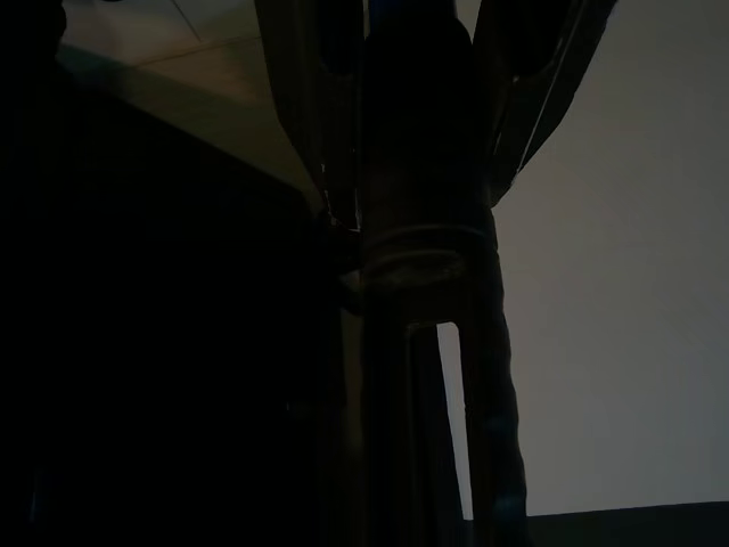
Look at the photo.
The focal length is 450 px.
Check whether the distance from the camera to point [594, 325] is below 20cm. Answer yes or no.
No.

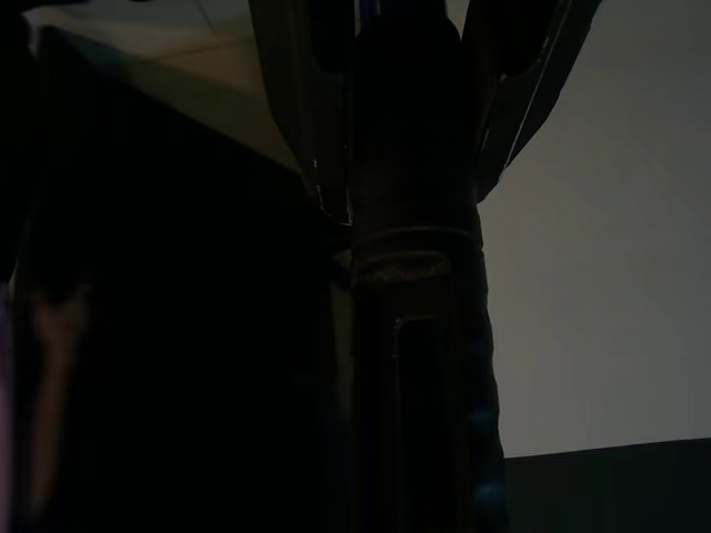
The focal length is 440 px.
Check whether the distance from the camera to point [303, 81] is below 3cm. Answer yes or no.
No.

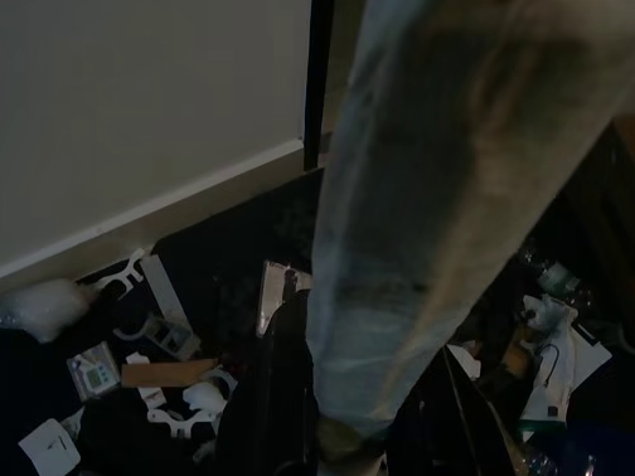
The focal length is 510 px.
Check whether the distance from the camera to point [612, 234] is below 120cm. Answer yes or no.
Yes.

